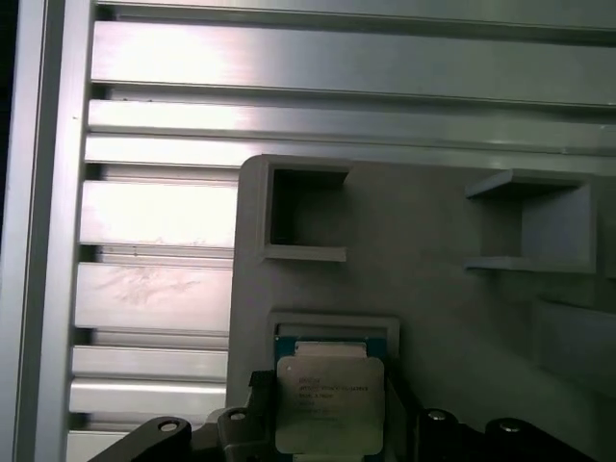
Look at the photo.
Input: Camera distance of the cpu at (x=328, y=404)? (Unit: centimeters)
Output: about 14.8 centimetres
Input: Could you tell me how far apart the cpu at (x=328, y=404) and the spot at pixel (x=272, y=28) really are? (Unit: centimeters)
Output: about 17.8 centimetres
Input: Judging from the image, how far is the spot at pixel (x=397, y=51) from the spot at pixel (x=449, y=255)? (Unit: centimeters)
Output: about 10.4 centimetres
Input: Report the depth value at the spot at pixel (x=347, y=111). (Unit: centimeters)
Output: about 19.0 centimetres
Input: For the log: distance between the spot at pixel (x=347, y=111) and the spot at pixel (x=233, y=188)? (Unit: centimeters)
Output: about 6.8 centimetres
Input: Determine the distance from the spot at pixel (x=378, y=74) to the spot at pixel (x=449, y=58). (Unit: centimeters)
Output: about 3.7 centimetres
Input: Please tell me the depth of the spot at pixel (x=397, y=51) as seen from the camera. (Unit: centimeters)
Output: about 19.0 centimetres
